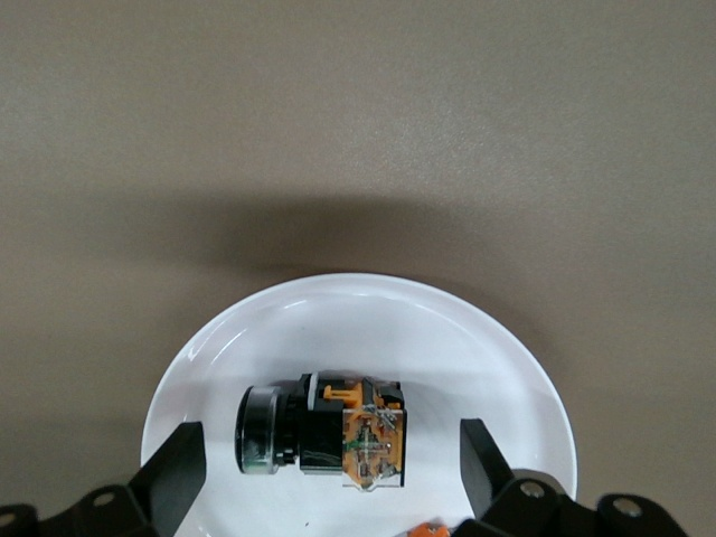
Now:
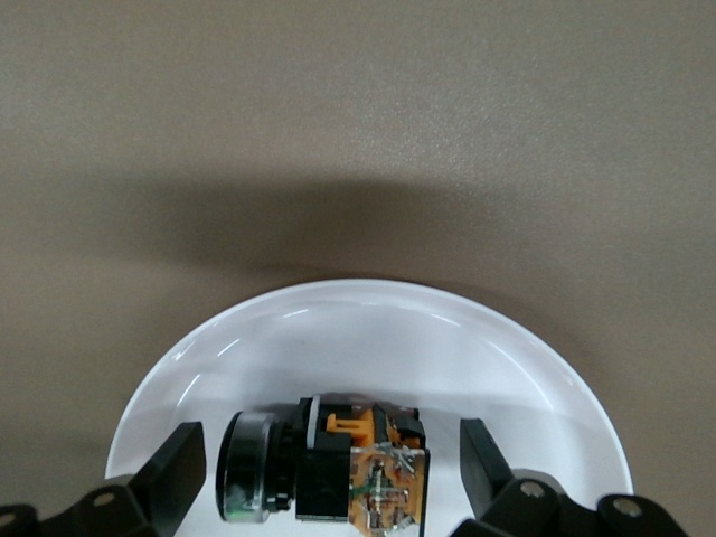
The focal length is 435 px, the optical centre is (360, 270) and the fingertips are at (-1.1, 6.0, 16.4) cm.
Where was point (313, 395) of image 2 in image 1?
[313, 371]
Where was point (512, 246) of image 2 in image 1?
[473, 245]
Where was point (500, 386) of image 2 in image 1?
[469, 363]
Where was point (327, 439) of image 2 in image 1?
[324, 404]
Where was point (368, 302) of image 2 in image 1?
[359, 293]
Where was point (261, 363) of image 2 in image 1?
[268, 345]
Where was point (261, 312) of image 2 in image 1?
[267, 303]
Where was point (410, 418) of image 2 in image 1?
[392, 388]
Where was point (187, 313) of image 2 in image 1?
[204, 306]
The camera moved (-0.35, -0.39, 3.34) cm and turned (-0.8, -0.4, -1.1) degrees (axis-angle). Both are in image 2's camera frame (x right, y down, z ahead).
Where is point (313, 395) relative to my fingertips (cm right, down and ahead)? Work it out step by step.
Match in image 1: (313, 371)
Lens distortion: small
Without the rotation = (313, 371) rotated by (0.8, 0.4, 1.1) degrees = (314, 364)
Parallax in y = 364 - 395 = -31 px
Pixels from centre = 364 - 270 = 94 px
Depth = (focal length * move down - pixels from centre * move ahead) / parallax = (435 * (-0.39) - 94 * 3.34) / (-31) = (-169.65 - 313.96) / (-31) = -483.61 / (-31) = 15.6 cm
Right of the camera = (x - centre x) * depth / focal length = (313 - 360) * 15.6 / 435 = -1.7 cm
Down from the camera = (y - centre y) * depth / focal length = (395 - 270) * 15.6 / 435 = 4.5 cm
From the fingertips = (right, down, depth) - fingertips = (-1.7, 4.5, 15.6) - (-1.1, 6.0, 16.4) = (-0.6, -1.5, -0.8) cm
Between the fingers? maybe
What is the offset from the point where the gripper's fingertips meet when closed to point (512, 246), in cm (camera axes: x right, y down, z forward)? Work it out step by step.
Match in image 1: (473, 245)
Lens distortion: small
Without the rotation = (473, 245) rotated by (0.8, 0.4, 1.1) degrees = (477, 241)
Parallax in x = 477 - 512 = -35 px
Pixels from centre = 477 - 360 = 117 px
Depth = (focal length * move right - pixels from centre * move ahead) / parallax = (435 * (-0.35) - 117 * 3.34) / (-35) = (-152.25 - 390.78) / (-35) = -543.03 / (-35) = 15.5 cm
Right of the camera = (x - centre x) * depth / focal length = (512 - 360) * 15.5 / 435 = 5.4 cm
Down from the camera = (y - centre y) * depth / focal length = (246 - 270) * 15.5 / 435 = -0.9 cm
From the fingertips = (right, down, depth) - fingertips = (5.4, -0.9, 15.5) - (-1.1, 6.0, 16.4) = (6.5, -6.9, -0.9) cm
Between the fingers? no
